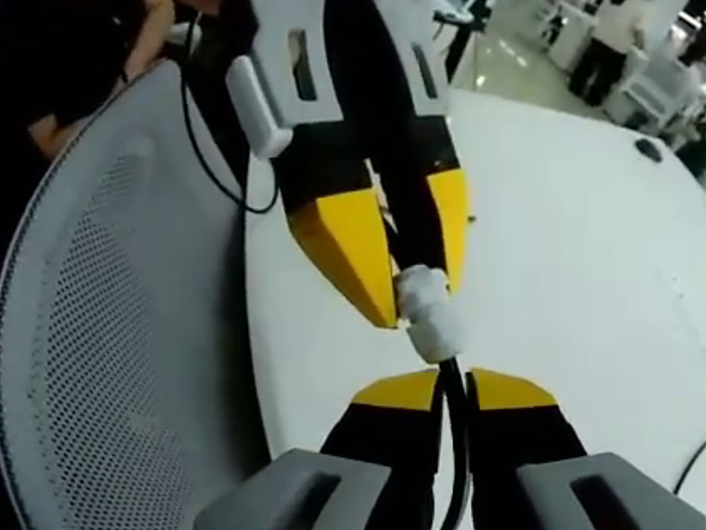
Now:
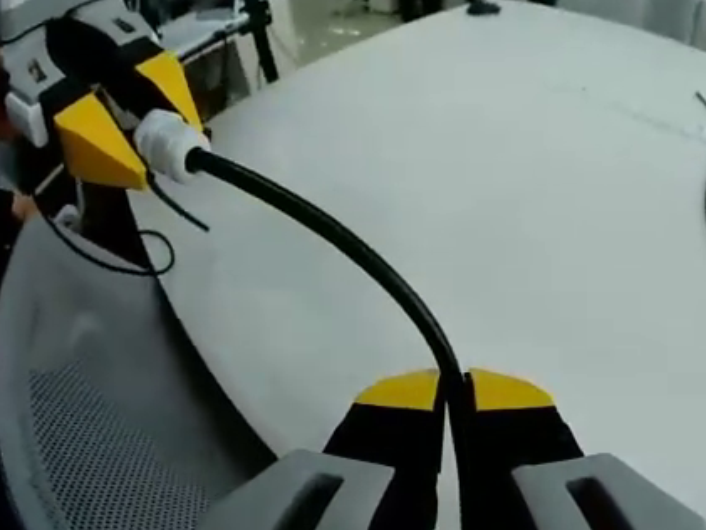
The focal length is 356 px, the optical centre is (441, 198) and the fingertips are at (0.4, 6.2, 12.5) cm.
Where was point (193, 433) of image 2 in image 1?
[207, 395]
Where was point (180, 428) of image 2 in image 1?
[198, 375]
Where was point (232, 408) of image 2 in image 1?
[252, 381]
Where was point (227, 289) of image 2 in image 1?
[304, 278]
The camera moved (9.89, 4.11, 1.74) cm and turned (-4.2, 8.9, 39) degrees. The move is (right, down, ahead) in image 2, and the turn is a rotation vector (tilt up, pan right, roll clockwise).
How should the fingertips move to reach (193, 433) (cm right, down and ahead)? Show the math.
Same point in image 1: (207, 395)
Lens distortion: too large to triangulate
Estimated depth ≈ 16.8 cm
Right of the camera ≈ -18.1 cm
Down from the camera ≈ 17.2 cm
Offset = (right, down, depth) - fingertips = (-18.1, 17.2, 16.8) - (0.4, 6.2, 12.5) = (-18.5, 11.0, 4.3) cm
Between the fingers? no
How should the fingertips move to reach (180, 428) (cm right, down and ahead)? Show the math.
Same point in image 1: (198, 375)
Lens distortion: too large to triangulate
Estimated depth ≈ 16.4 cm
Right of the camera ≈ -19.1 cm
Down from the camera ≈ 16.9 cm
Offset = (right, down, depth) - fingertips = (-19.1, 16.9, 16.4) - (0.4, 6.2, 12.5) = (-19.5, 10.7, 3.9) cm
Between the fingers? no
